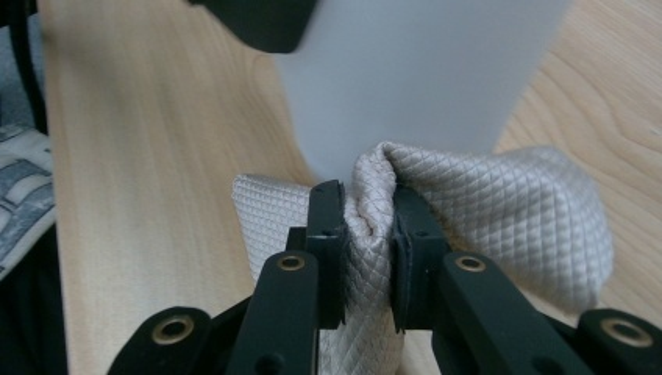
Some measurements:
Operator: Camera-to-point (192, 196) range (m)?
Robot: approximately 0.160 meters
Operator: Point (398, 258) or point (161, 28): which one is nearer the camera?
Robot: point (398, 258)
Operator: Estimate how far from the lens point (597, 19) is. Measure in m.
Robot: approximately 0.184 meters
Operator: Is it more than 0.2 meters from the camera to point (417, 197)?
Robot: no
Operator: Depth reading at point (330, 285) (m)?
Robot: approximately 0.077 meters
Operator: So how far is point (161, 28) from point (192, 196) (m)?
Robot: approximately 0.136 meters
